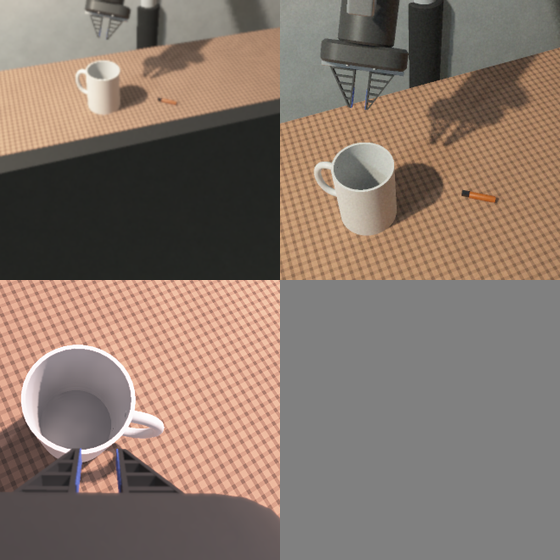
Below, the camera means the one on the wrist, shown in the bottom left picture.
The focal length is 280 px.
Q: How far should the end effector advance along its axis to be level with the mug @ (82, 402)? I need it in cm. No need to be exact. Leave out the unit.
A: 17
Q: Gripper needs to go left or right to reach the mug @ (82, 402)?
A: left
